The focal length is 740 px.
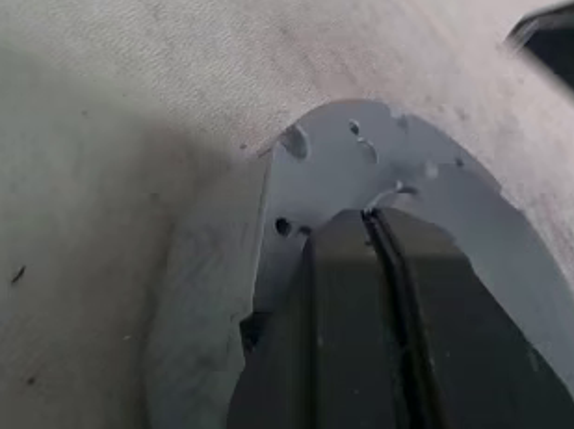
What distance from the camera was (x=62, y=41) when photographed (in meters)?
0.14

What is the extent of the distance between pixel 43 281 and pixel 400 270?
0.201 ft

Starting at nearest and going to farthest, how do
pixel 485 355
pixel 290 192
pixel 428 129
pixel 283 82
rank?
pixel 485 355 → pixel 290 192 → pixel 428 129 → pixel 283 82

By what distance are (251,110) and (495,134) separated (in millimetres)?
125

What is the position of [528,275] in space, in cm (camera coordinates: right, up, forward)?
(4.7, -1.2, 14.5)

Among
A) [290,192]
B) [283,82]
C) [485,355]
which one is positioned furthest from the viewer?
[283,82]

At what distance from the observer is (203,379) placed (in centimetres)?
10.4

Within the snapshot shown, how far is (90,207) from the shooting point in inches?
4.95

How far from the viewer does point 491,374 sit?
6.5 cm

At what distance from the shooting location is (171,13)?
16.4cm

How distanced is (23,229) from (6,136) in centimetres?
1.7

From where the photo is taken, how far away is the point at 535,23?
5.50 inches

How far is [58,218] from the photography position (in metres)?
0.12

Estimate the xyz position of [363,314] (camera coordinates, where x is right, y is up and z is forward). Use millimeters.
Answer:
(7, -9, 70)

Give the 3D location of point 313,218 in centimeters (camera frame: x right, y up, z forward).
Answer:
(0.4, 0.0, 10.9)

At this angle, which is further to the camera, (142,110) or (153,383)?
(142,110)

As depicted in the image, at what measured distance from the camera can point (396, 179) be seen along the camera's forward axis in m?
0.13

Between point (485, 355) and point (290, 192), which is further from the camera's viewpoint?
point (290, 192)

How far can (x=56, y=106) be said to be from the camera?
0.426 ft

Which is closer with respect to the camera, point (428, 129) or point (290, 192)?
point (290, 192)

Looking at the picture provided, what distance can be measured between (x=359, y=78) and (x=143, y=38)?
7.9 cm

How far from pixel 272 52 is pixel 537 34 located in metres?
0.07

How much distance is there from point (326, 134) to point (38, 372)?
0.188 feet
